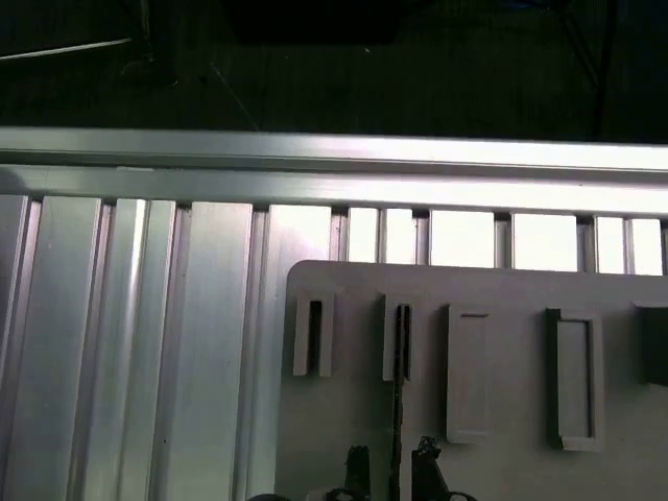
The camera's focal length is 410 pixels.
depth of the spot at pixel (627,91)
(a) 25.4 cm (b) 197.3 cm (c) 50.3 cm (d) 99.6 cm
d
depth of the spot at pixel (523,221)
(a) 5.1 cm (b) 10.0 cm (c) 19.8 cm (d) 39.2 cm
c
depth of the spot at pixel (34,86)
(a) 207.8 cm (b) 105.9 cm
b
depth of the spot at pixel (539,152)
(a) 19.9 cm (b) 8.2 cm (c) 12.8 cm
a
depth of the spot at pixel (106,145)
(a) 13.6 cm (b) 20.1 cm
b
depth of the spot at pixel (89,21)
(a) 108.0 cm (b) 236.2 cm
a
